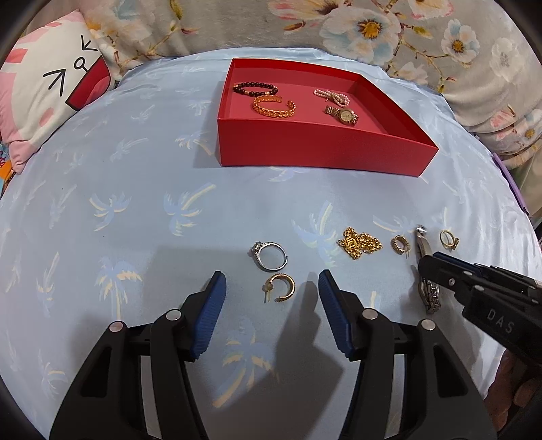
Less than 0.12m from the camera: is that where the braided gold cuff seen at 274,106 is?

no

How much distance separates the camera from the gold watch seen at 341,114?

0.252m

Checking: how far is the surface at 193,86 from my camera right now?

0.298m

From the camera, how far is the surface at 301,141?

0.167m

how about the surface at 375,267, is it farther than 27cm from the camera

no

